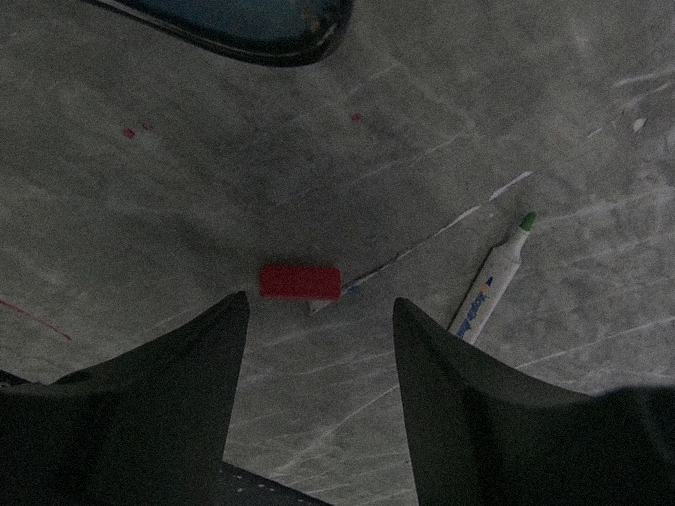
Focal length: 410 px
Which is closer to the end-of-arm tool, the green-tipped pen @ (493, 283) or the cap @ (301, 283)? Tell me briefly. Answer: Of the green-tipped pen @ (493, 283) and the cap @ (301, 283), the fingers are closer to the cap.
